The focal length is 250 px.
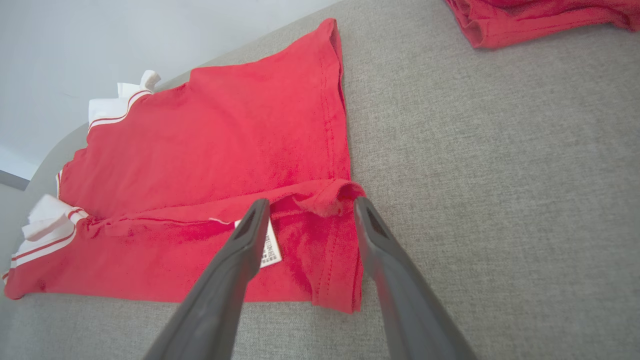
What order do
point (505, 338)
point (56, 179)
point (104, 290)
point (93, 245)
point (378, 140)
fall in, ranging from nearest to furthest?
point (505, 338)
point (378, 140)
point (104, 290)
point (93, 245)
point (56, 179)

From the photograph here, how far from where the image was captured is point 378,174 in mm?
159

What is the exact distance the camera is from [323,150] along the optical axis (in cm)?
17.9

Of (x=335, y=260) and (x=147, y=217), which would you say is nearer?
(x=335, y=260)

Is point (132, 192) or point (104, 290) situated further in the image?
point (132, 192)

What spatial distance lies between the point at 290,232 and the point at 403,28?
0.661ft

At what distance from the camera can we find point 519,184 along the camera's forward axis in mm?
128

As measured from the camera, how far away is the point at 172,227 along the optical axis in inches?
8.06

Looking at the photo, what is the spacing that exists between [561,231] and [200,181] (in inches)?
9.67

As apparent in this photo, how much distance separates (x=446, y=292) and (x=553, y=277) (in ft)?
0.156

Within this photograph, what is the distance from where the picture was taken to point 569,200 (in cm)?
11.8

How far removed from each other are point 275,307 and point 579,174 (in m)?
0.181

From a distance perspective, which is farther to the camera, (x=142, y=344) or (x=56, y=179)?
(x=56, y=179)

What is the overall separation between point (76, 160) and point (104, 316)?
0.879 feet

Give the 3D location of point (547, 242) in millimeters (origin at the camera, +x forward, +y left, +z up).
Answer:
(114, -109, -30)

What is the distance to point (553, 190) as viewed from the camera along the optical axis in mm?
122

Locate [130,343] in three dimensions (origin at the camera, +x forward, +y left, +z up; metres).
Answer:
(0.182, 0.146, -0.127)

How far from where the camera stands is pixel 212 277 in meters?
0.069

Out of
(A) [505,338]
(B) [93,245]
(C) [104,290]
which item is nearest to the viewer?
(A) [505,338]

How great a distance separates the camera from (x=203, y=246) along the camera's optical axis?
18.6 centimetres

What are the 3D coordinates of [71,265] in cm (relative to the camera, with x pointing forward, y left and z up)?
(23.8, 25.3, -8.8)

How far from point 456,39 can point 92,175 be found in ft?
1.390

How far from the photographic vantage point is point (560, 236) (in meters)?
0.113
